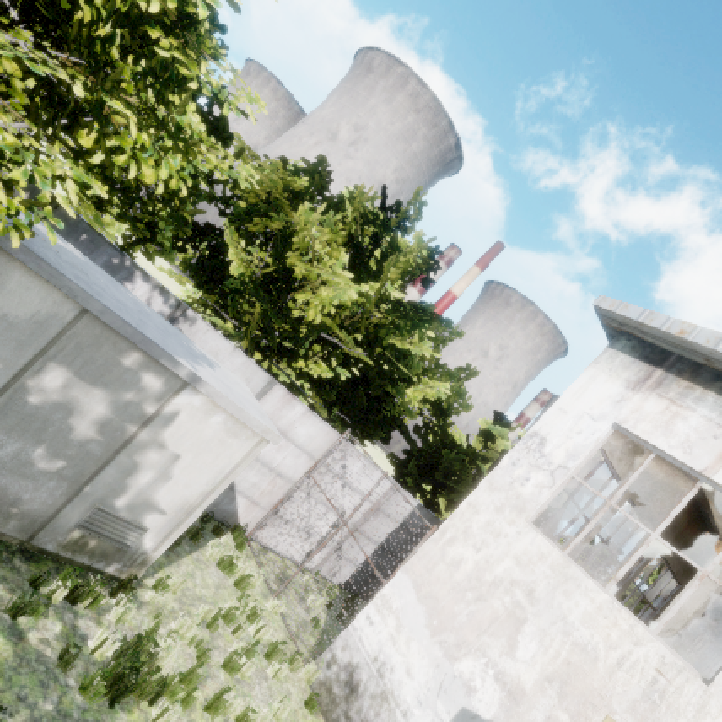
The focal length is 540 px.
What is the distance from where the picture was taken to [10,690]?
605 cm

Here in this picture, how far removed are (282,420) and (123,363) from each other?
258 inches

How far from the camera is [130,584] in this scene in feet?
29.9

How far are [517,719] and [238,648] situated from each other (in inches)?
191

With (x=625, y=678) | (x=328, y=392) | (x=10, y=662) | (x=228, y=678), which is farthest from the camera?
(x=328, y=392)

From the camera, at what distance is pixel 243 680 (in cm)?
942

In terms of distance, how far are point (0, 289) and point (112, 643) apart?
491 centimetres

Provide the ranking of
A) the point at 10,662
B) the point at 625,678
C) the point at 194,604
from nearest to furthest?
the point at 10,662 < the point at 625,678 < the point at 194,604

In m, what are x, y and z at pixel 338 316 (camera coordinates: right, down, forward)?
(-0.59, -1.22, 14.71)

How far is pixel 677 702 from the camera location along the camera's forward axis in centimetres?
749

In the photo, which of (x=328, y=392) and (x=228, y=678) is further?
(x=328, y=392)

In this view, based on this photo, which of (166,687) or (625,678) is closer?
(166,687)

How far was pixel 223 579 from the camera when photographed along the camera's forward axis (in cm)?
1187

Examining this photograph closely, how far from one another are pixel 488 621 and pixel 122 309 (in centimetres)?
805

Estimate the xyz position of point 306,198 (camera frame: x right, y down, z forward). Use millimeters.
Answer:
(-1364, -4128, 13755)

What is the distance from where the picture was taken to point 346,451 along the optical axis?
15.3 meters

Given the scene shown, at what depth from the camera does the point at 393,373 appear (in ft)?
56.6

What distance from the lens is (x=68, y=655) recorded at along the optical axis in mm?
6727

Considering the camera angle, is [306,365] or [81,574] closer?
[81,574]

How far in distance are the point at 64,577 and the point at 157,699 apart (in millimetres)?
2126

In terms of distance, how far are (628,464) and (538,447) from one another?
13.5 ft

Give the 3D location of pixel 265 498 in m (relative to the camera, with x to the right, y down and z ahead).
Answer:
(-2.53, 3.68, 14.59)

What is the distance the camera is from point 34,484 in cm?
768
